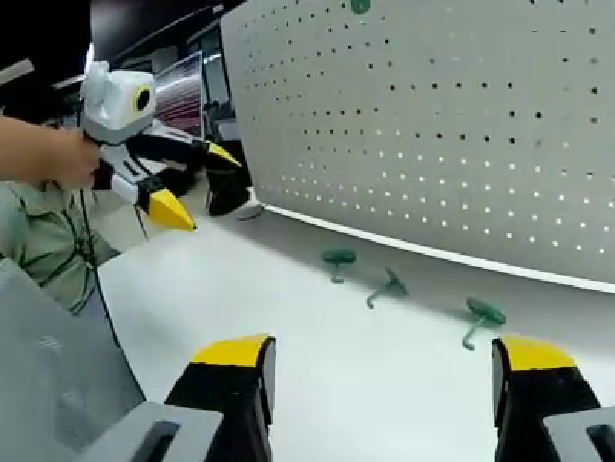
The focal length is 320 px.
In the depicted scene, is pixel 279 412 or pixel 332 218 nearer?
pixel 279 412

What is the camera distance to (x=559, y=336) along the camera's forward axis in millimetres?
214

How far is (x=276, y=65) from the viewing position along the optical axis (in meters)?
0.426

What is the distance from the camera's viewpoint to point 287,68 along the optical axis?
16.28 inches

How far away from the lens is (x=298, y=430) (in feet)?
0.731

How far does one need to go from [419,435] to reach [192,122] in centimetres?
84.5

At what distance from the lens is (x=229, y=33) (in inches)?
18.82

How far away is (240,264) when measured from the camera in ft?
1.544

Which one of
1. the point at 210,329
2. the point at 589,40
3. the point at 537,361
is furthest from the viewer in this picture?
the point at 210,329

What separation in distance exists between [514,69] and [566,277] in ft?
0.723

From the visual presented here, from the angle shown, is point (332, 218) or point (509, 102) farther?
point (332, 218)

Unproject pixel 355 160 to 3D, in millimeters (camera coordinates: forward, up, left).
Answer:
(402, 89, -60)

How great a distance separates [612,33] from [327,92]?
329 mm

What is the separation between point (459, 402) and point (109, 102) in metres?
0.404

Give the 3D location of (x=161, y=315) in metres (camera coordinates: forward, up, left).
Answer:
(0.394, -0.115, 0.197)

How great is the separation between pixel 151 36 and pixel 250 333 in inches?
30.71

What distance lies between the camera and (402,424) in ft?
0.673

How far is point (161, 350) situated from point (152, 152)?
224 millimetres

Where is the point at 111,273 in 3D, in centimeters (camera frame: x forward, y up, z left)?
(52.7, -9.0, 37.3)

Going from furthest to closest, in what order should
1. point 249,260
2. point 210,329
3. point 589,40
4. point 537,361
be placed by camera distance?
point 249,260 → point 210,329 → point 589,40 → point 537,361

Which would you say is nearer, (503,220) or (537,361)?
(537,361)

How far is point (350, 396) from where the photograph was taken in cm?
24.2

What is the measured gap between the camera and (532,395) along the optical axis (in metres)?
0.058
